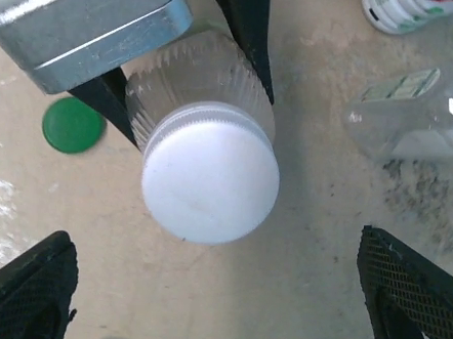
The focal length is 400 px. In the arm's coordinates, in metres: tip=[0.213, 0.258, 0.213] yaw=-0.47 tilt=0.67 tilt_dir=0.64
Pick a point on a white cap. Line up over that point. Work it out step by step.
White cap: at (210, 177)
Spot straight below the gripper: (191, 232)
Error right in the image ≈ 0.004 m
Error up in the image ≈ 0.016 m
Image right, in the arm's axes = (cos(yaw), sin(yaw)) = (cos(-0.47), sin(-0.47)) = (0.892, -0.453)
Image up, in the arm's axes = (-sin(yaw), cos(yaw)) = (0.453, 0.892)
Move = error right * image right + error up * image up = 0.004 * (0.892, -0.453) + 0.016 * (0.453, 0.892) = (0.011, 0.012) m
New position = tip + move = (0.213, 0.258) + (0.011, 0.012) = (0.224, 0.270) m
Length of the move = sqrt(0.011^2 + 0.012^2) = 0.016 m
Lined up before the move (within 0.02 m)? 0.016 < 0.02, so yes
